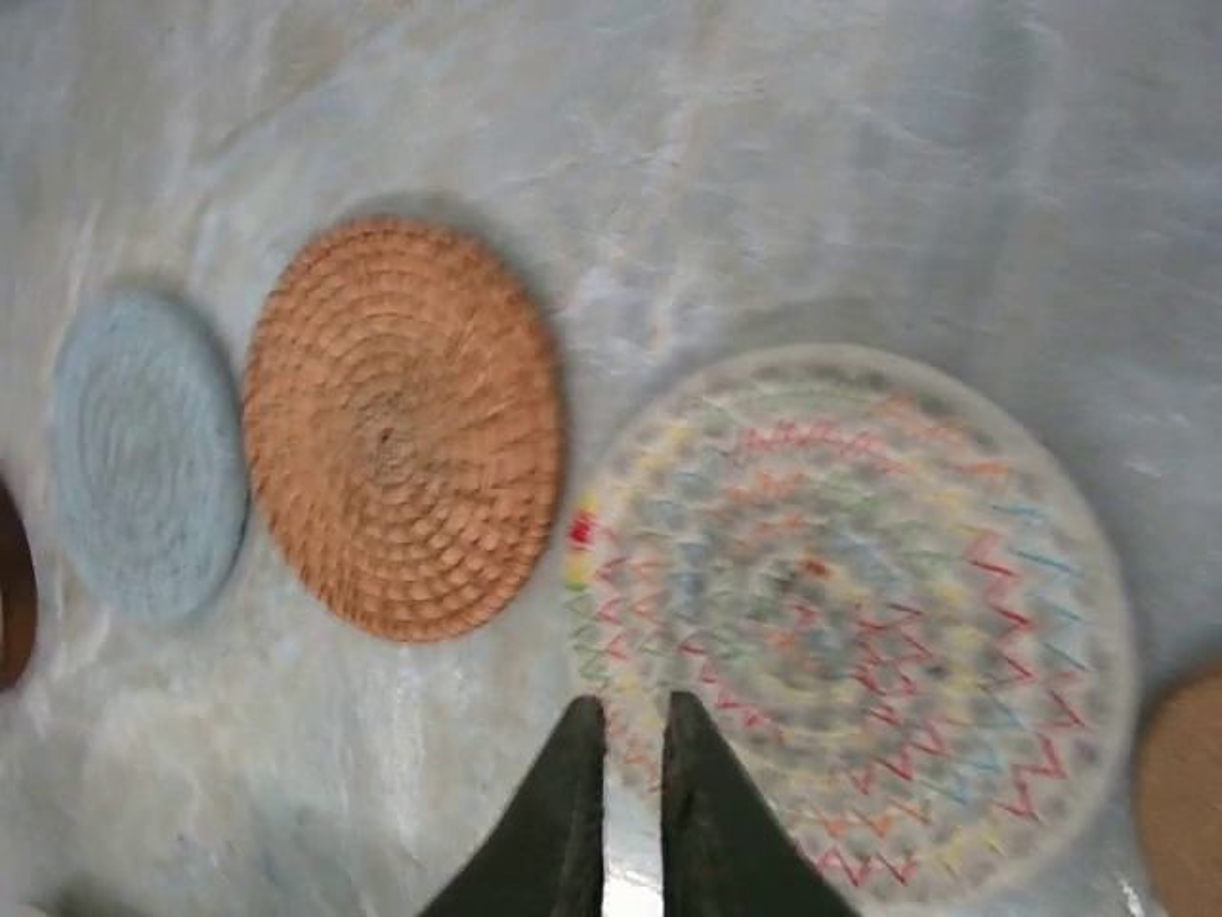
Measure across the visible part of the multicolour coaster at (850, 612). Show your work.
Actual size ≈ 10.4 cm
Edge pixels: (571, 521), (1133, 726)
Apparent size = √((1133 - 571)² + (726 - 521)²) = 598 px
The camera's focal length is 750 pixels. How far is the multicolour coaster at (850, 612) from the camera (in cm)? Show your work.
Depth = focal length · actual size / apparent size = 750 · 10.4 / 598 = 13.0 cm
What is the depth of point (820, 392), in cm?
13.8
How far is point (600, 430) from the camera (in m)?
0.164
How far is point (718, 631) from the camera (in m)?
0.149
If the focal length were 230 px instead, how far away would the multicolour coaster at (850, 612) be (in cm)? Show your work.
Depth = focal length · actual size / apparent size = 230 · 10.4 / 598 = 4.0 cm
